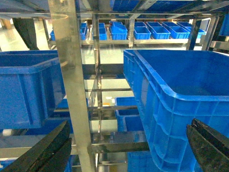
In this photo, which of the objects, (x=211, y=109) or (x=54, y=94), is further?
(x=54, y=94)

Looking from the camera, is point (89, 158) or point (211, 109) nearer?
point (211, 109)

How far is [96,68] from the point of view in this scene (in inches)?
39.74

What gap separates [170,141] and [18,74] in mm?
362

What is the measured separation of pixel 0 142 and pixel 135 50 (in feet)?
1.67

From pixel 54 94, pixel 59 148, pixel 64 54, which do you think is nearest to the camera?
pixel 59 148

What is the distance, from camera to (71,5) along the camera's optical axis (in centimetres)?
21.6

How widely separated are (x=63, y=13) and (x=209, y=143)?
236 mm

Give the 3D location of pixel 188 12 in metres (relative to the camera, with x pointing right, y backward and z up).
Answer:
(0.383, -0.752, 0.383)

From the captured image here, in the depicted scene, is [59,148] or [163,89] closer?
[59,148]

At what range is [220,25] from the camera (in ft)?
2.94

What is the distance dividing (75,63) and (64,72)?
0.094 ft

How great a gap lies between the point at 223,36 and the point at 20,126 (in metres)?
1.16

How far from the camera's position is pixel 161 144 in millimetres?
266

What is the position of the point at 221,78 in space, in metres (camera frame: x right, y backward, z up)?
(0.395, -0.523, 0.028)

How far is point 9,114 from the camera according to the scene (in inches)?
15.26

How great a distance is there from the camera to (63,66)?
0.844 ft

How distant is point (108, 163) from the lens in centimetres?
94.8

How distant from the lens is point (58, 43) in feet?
0.80

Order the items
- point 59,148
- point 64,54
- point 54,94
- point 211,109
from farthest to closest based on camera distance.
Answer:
point 54,94 > point 64,54 > point 211,109 > point 59,148

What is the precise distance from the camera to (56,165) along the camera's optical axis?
81mm

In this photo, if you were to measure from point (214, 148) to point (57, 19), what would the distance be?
0.24 meters

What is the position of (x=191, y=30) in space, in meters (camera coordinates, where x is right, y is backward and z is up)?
(0.516, -0.963, 0.369)
